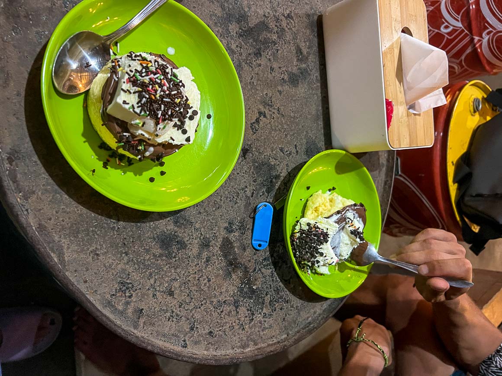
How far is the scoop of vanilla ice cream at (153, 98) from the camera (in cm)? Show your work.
Edge pixels: (106, 110), (200, 110)
Real size ~ 8.7 cm
Size in pixels = 200 - 106 = 94 px
Focal length ~ 380 px
Depth = focal length * real size / size in pixels = 380 * 8.7 / 94 = 35.2 cm
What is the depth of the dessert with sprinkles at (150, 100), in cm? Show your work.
Edge pixels: (86, 105), (200, 105)
Real size ~ 10.4 cm
Size in pixels = 200 - 86 = 114 px
Depth = focal length * real size / size in pixels = 380 * 10.4 / 114 = 34.7 cm
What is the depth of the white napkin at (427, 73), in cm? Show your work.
Edge pixels: (411, 36), (416, 114)
Real size ~ 9.0 cm
Size in pixels = sqrt((416 - 411)**2 + (114 - 36)**2) = 78 px
Depth = focal length * real size / size in pixels = 380 * 9.0 / 78 = 43.8 cm
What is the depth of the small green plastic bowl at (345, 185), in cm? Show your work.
Edge pixels: (331, 149), (331, 298)
Real size ~ 18.6 cm
Size in pixels = 298 - 149 = 149 px
Depth = focal length * real size / size in pixels = 380 * 18.6 / 149 = 47.4 cm
